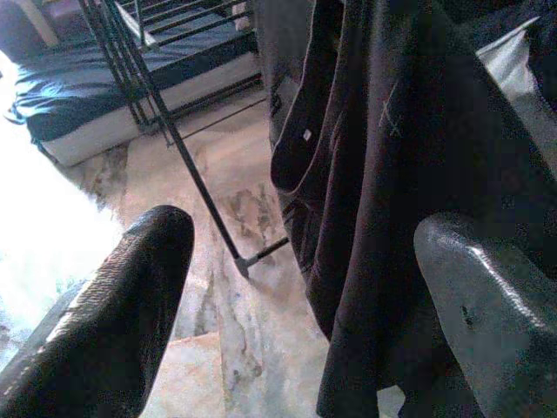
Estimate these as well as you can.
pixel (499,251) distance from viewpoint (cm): 7
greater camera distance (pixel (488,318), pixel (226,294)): pixel (226,294)
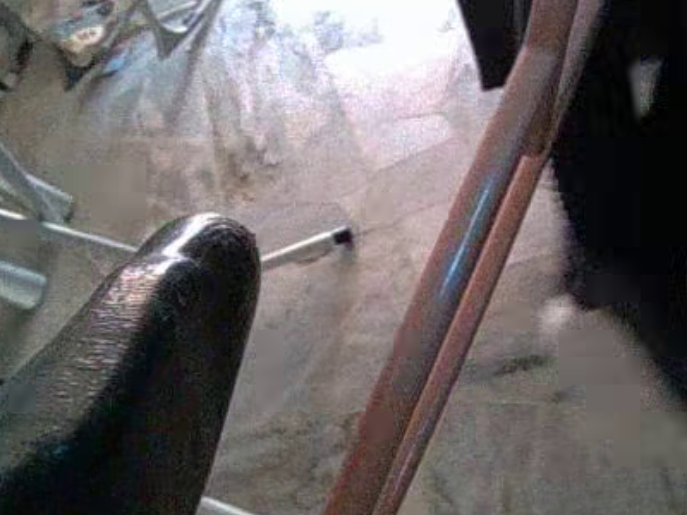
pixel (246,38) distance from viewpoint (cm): 171
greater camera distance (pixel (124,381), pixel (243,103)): pixel (243,103)
